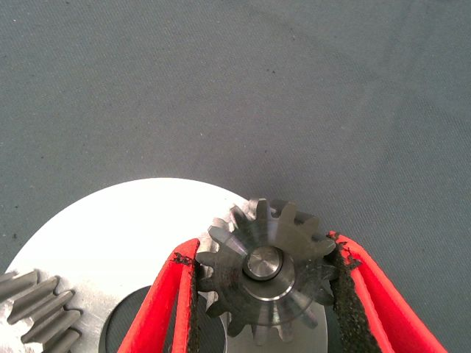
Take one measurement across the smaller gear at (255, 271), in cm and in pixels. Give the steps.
True size ≈ 3.9 cm
Opposite edges: (202, 273), (336, 269)
Size in the image = √((336 - 202)² + (273 - 269)²) = 134 px
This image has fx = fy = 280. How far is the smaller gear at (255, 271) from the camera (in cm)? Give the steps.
Depth = focal length × true size / size in the image = 280 × 3.9 / 134 = 8.1 cm
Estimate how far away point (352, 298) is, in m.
0.07
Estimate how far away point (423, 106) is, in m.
0.14
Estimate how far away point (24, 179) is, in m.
0.12
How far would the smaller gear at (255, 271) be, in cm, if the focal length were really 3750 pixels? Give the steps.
Depth = focal length × true size / size in the image = 3750 × 3.9 / 134 = 109.1 cm
